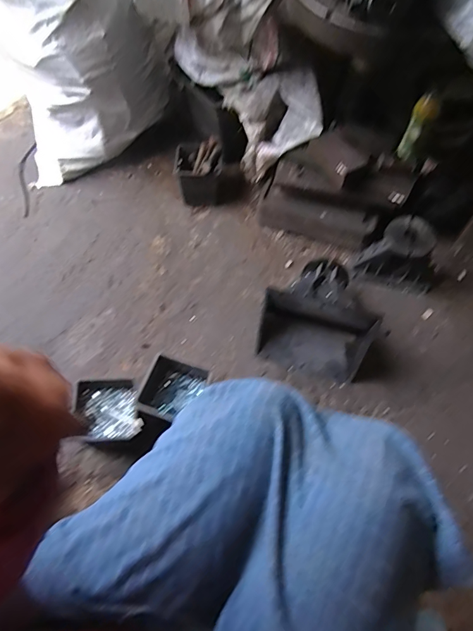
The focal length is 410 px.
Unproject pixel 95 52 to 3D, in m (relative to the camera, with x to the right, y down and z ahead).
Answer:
(-0.347, -0.645, 1.009)

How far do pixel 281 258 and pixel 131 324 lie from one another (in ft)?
1.453

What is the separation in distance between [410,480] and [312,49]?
1115 mm

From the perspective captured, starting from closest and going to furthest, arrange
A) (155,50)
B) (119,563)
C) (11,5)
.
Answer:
(119,563)
(11,5)
(155,50)

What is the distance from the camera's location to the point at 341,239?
111.7 cm

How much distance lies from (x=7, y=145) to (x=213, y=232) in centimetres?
79.8

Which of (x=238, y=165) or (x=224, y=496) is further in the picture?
(x=238, y=165)

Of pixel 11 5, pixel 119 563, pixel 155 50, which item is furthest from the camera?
pixel 155 50

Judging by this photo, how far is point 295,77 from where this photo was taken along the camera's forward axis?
1.144 meters

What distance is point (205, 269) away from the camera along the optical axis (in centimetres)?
113.6

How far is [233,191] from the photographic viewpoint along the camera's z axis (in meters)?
1.246

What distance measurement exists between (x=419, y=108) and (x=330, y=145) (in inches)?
8.85

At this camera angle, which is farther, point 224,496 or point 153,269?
point 153,269

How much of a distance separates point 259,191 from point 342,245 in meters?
0.308

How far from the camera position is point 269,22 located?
1011 mm

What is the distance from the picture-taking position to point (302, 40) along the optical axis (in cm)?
107.1

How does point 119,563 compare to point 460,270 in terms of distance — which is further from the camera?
point 460,270

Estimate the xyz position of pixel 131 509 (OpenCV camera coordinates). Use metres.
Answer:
(-0.111, 0.204, 0.434)

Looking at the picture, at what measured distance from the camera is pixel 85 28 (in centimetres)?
96.1

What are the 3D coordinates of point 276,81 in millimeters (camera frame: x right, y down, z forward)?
(110, -648, 1139)

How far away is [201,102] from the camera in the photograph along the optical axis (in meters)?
1.208

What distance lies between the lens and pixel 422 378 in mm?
976

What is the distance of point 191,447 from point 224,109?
972 millimetres
